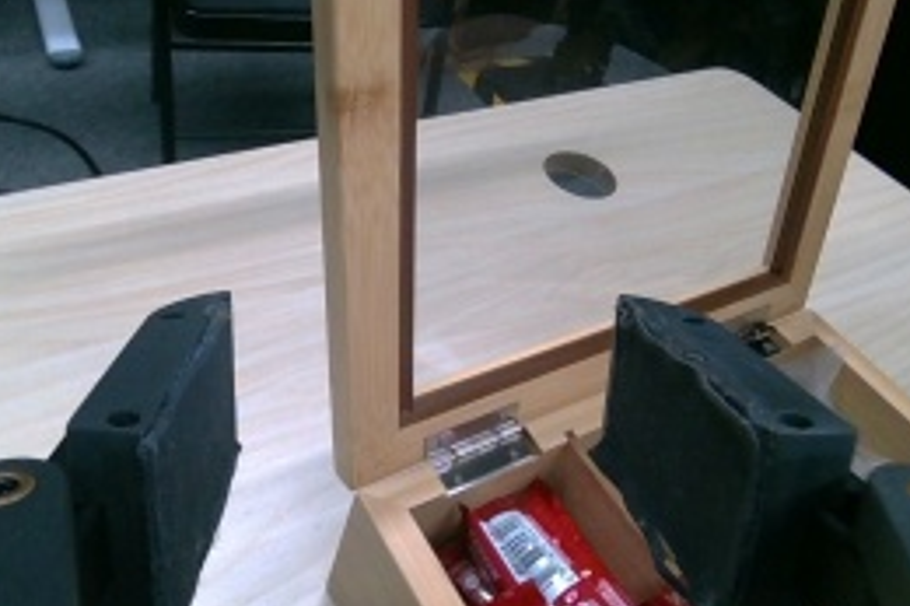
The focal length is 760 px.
<question>In the picture, is moving to the lid from the centre a move towards or away from the left edge? Answer in JSON.</question>
<answer>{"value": "away from"}</answer>
<question>A tight bounding box around the metal hinge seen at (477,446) must grow to also include the lid. Which side edge has to be pushed outward, the right or left one? Answer in JSON.</question>
<answer>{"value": "right"}</answer>
<question>Would you be wrong to say the box seen at (701,166) is in neither the centre nor the right of the picture? Answer in JSON.</question>
<answer>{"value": "yes"}</answer>
